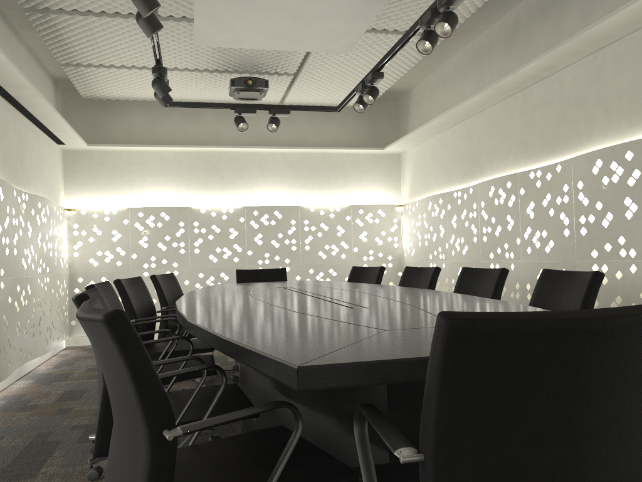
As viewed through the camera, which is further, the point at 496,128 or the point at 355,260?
the point at 355,260

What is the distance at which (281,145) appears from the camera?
6271mm

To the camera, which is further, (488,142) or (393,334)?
(488,142)

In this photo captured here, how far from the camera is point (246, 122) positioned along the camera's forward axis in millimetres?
4489

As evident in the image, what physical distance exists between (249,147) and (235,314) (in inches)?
172

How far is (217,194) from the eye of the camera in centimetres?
609

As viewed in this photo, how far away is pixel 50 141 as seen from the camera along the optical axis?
5254 millimetres

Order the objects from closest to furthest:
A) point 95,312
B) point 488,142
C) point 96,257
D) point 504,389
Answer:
1. point 504,389
2. point 95,312
3. point 488,142
4. point 96,257

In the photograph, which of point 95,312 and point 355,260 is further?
point 355,260

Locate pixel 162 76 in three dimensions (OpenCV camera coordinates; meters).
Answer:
(-1.00, -1.04, 3.51)

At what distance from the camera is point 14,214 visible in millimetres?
3950

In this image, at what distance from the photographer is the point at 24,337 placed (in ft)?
13.5

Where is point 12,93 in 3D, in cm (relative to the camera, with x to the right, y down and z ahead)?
(-212, -101, 382)

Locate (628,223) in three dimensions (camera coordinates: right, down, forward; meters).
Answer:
(1.70, -0.10, 3.07)

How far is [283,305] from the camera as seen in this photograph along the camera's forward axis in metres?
2.10

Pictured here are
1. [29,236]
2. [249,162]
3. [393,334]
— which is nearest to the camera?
[393,334]

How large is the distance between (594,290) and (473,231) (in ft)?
9.52

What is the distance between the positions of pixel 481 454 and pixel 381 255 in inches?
226

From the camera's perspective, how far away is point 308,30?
324 centimetres

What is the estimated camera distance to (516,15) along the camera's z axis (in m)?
4.19

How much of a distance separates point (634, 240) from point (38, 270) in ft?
14.7

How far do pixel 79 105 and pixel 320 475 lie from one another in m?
5.63

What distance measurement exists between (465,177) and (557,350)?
14.6 feet
